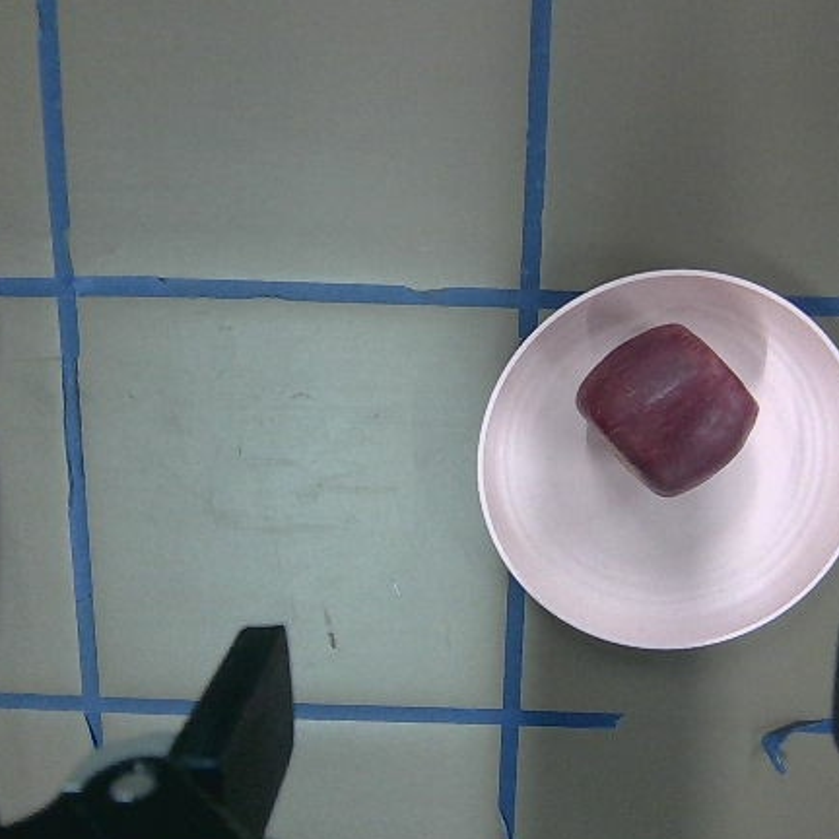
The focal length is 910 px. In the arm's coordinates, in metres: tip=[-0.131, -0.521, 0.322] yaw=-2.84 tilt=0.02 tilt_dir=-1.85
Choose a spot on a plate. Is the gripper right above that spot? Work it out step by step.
Plate: pixel (645, 570)
Where the gripper would land: (524, 390)
Gap right in the image ≈ 0.065 m
Gap up in the image ≈ -0.102 m
Image right, in the arm's axes = (cos(yaw), sin(yaw)) = (cos(-2.84), sin(-2.84)) = (-0.955, -0.297)
Image up, in the arm's axes = (-sin(yaw), cos(yaw)) = (0.297, -0.955)
Move = gap right × image right + gap up × image up = 0.065 × (-0.955, -0.297) + (-0.102) × (0.297, -0.955) = (-0.092, 0.078) m
Target = tip + move = (-0.131, -0.521) + (-0.092, 0.078) = (-0.223, -0.443) m
Distance to move = √((-0.092)² + 0.078²) = 0.121 m
Lined up (within 0.02 m)? 0.121 ≥ 0.02, so no
